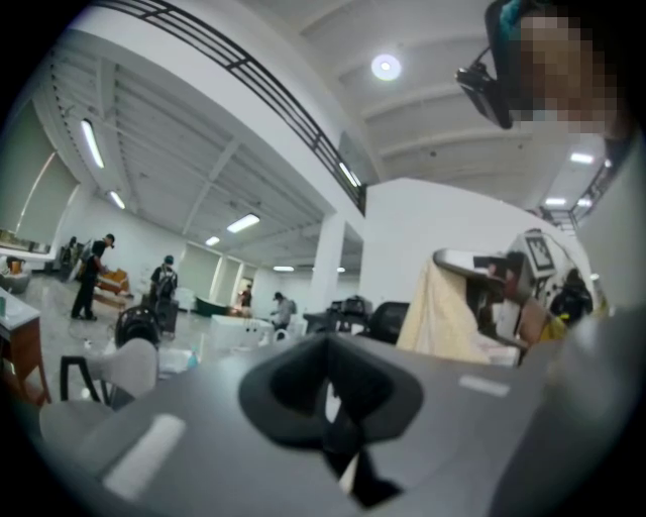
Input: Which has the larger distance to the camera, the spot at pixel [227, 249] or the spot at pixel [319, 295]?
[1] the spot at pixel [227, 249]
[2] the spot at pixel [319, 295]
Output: 1
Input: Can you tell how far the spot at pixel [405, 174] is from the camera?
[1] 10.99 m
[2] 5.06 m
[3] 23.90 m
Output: 2
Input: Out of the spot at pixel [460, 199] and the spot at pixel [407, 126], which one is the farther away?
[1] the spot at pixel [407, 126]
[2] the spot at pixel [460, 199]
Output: 1
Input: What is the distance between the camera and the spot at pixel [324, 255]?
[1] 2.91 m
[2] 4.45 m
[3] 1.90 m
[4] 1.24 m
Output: 3
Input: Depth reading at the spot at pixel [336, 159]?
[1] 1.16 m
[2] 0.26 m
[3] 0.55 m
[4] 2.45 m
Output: 4
